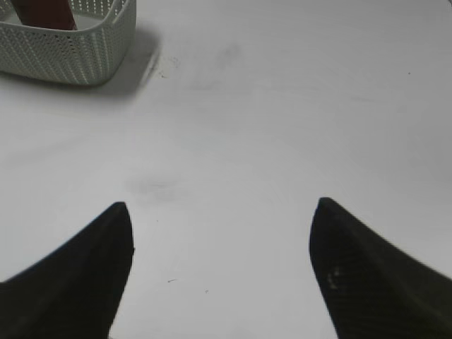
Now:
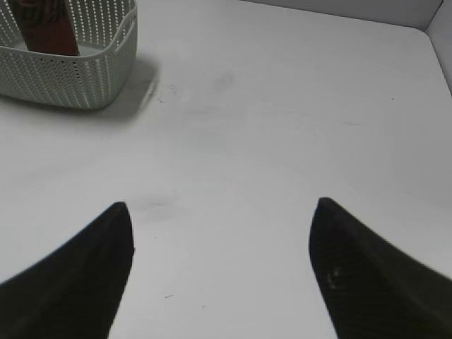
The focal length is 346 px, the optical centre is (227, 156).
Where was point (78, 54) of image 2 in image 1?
[73, 25]
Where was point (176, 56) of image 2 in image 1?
[178, 25]
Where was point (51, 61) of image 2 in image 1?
[45, 35]
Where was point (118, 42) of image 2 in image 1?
[116, 11]
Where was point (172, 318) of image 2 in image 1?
[175, 302]
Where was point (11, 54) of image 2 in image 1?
[2, 28]
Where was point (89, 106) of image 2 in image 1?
[87, 82]
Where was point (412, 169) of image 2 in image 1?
[425, 149]
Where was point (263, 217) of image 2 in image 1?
[268, 199]
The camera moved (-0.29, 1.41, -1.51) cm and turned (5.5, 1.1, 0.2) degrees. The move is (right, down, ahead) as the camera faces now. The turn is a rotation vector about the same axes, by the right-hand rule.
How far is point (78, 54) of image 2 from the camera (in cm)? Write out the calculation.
Match in image 1: (73, 25)
Lens distortion: small
Corrected for the turn = (73, 25) rotated by (-5.5, -1.1, -0.2) degrees = (69, 61)
Parallax in x = 69 - 78 = -9 px, too small to triangulate
Depth by eye ≈ 44.4 cm
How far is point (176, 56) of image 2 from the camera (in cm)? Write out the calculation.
Match in image 1: (178, 25)
Lens distortion: small
Corrected for the turn = (178, 25) rotated by (-5.5, -1.1, -0.2) degrees = (172, 62)
Parallax in y = 62 - 56 = 6 px, too small to triangulate
Depth by eye ≈ 51.7 cm
